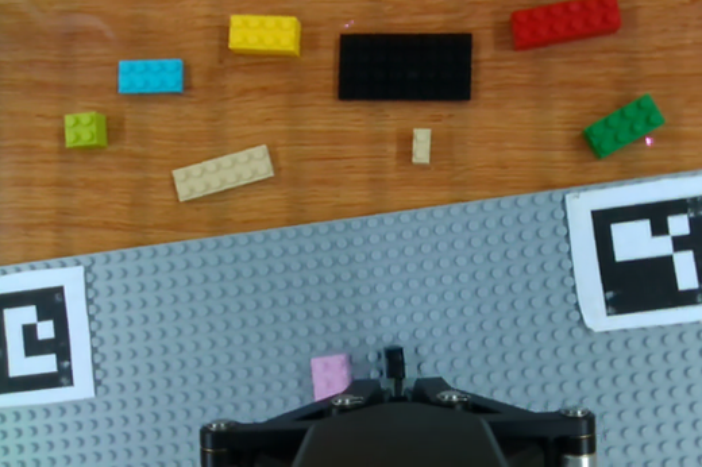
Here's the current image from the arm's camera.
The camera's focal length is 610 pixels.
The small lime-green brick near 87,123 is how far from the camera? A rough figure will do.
Approximately 30 centimeters
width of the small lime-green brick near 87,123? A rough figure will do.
Approximately 2 centimeters
